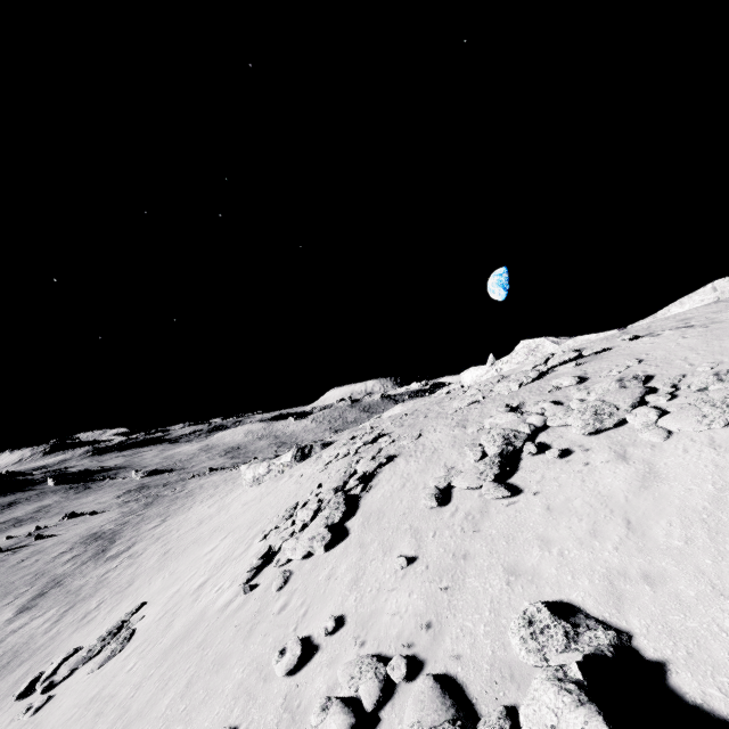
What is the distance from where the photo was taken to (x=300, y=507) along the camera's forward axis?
18.9 metres

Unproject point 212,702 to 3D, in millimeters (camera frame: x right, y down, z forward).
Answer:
(-4113, 9135, 9859)

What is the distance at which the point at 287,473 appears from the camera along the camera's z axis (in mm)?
34219

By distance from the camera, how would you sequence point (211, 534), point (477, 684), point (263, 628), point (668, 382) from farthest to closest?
point (211, 534)
point (668, 382)
point (263, 628)
point (477, 684)

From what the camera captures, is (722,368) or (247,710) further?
(722,368)

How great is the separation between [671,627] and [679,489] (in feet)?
11.6

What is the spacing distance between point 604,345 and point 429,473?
42.0ft

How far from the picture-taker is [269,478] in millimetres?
36844

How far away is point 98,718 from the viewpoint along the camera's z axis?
1207 cm

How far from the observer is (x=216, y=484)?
5544 centimetres

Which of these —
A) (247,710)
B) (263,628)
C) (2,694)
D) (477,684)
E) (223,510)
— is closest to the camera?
(477,684)

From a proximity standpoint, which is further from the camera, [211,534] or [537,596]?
[211,534]

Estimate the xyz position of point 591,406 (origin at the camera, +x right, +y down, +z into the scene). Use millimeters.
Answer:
(7978, 1460, 12797)

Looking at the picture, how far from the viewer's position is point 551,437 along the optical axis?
43.5ft

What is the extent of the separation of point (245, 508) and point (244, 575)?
14.3 metres

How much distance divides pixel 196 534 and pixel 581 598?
95.5 feet

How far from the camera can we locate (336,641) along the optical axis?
9.59 meters

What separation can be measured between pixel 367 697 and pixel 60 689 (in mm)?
16049

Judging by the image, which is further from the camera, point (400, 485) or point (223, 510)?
point (223, 510)

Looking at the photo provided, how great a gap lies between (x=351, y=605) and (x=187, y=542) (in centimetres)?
2267

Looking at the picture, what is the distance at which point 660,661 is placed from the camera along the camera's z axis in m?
6.07

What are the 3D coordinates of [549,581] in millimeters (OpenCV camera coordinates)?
(4178, 4897, 8227)

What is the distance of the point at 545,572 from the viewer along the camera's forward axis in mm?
8484
